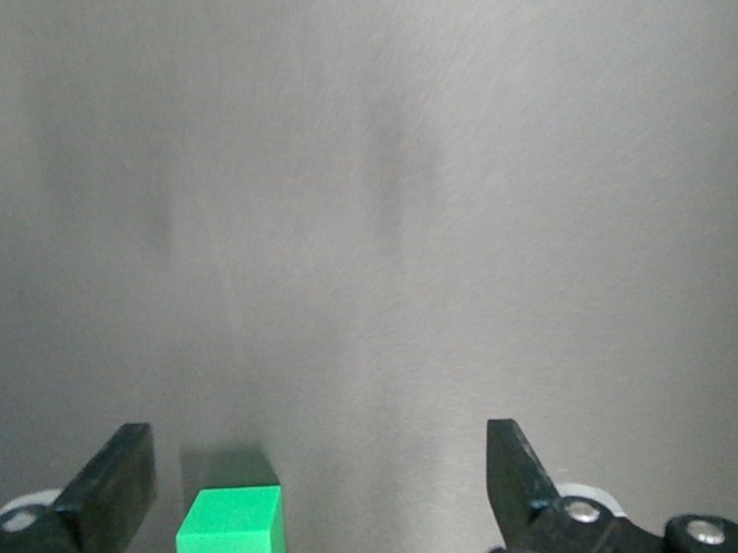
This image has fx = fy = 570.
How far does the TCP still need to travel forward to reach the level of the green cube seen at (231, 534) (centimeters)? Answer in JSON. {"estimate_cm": 3.9}
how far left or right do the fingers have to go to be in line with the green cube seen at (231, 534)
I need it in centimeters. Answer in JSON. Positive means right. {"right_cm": -3.6}
